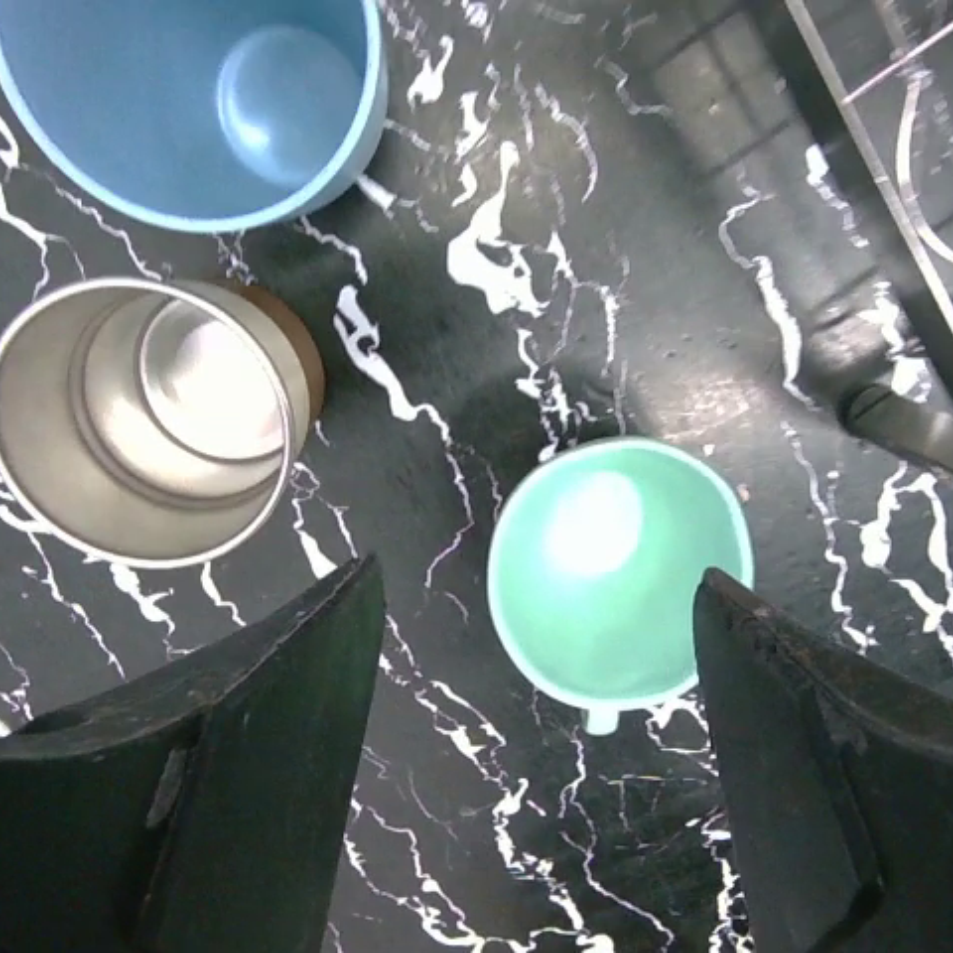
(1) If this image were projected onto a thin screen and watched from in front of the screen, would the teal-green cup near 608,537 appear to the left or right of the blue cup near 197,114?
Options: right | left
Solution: right
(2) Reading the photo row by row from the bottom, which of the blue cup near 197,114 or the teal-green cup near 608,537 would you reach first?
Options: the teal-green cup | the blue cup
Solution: the teal-green cup
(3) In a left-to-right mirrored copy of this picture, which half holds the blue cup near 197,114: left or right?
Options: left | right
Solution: right
